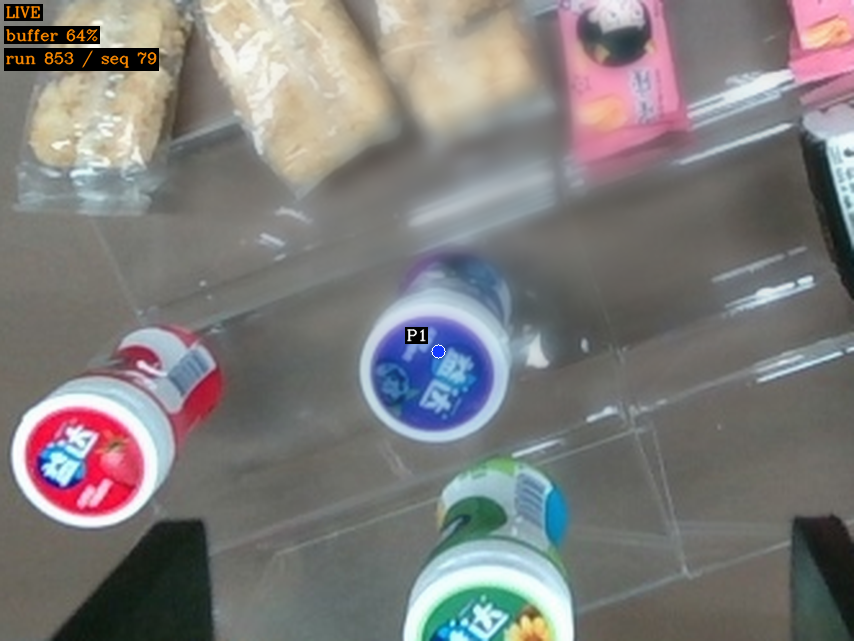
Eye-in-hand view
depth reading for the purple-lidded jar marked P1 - 0.36 m
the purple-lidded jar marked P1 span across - 0.05 m
